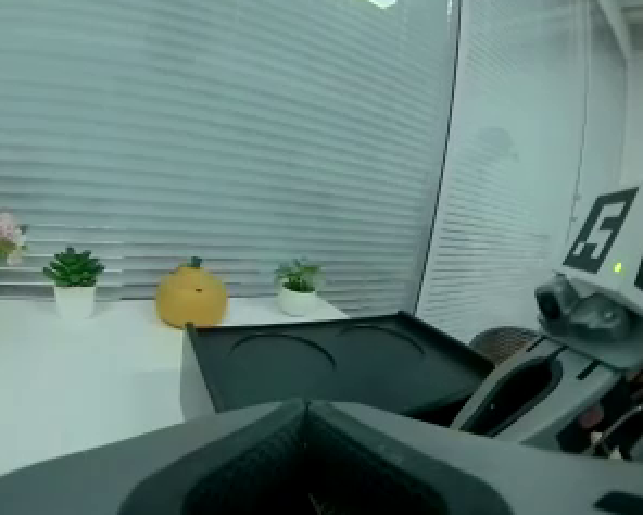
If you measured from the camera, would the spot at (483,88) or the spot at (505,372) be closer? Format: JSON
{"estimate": "spot at (505,372)"}
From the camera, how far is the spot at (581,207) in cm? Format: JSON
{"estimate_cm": 140.4}
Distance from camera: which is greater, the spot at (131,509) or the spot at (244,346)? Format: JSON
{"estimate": "spot at (244,346)"}
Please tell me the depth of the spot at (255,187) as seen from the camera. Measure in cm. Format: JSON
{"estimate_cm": 52.7}
